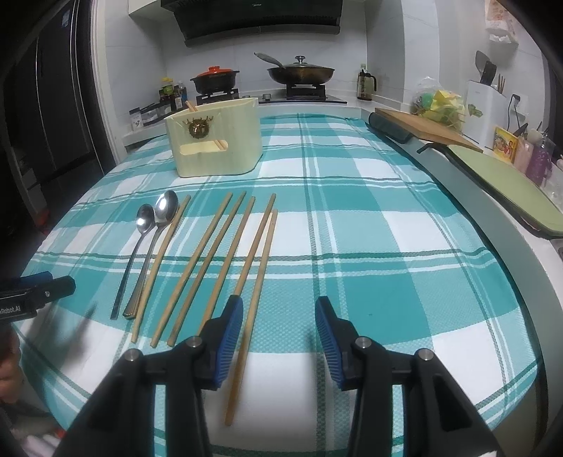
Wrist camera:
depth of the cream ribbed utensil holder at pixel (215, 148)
About 32.7 cm.
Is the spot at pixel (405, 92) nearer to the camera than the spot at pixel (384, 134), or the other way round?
The spot at pixel (384, 134), I think.
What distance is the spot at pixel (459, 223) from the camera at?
23.0 cm from the camera.
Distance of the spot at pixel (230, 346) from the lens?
Maybe 8.8 cm.
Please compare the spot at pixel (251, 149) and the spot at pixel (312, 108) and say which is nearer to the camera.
Pretty sure it's the spot at pixel (251, 149).
